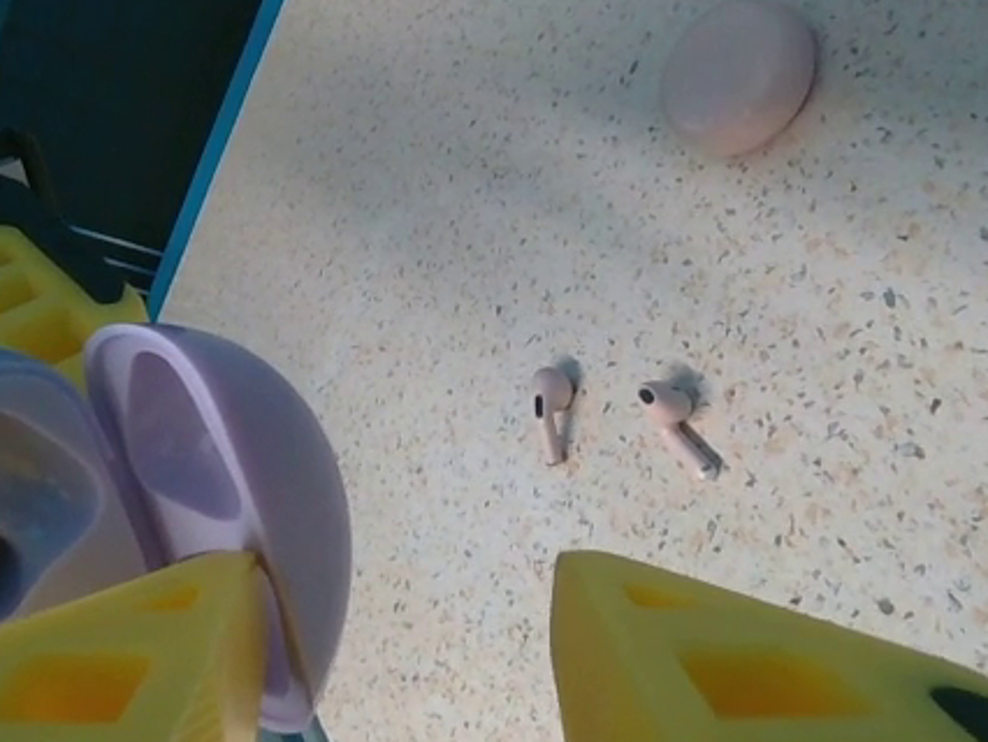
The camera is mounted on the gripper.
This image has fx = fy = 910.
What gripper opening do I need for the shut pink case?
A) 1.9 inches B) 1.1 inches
A
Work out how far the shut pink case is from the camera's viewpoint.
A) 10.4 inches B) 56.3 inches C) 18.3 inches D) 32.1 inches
A
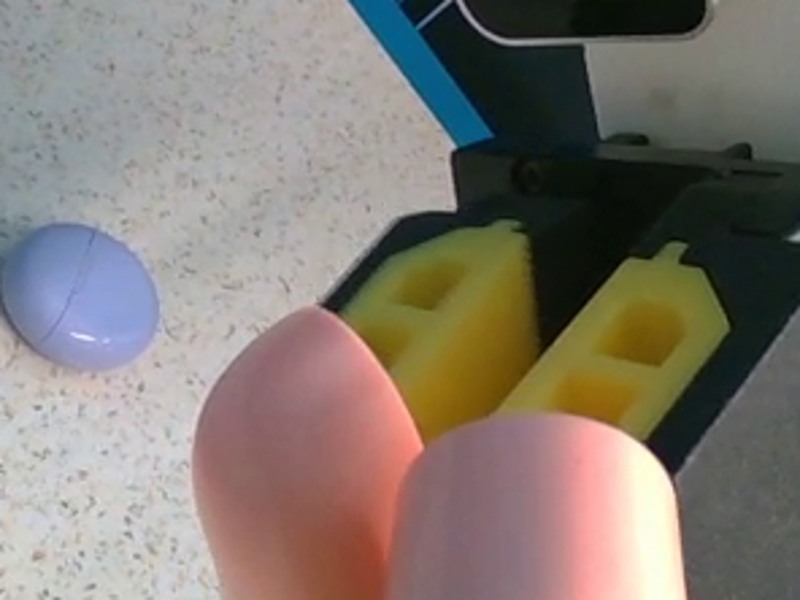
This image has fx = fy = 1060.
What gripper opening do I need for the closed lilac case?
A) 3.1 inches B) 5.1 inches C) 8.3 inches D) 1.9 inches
D
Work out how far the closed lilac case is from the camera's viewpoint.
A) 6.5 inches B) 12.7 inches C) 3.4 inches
B
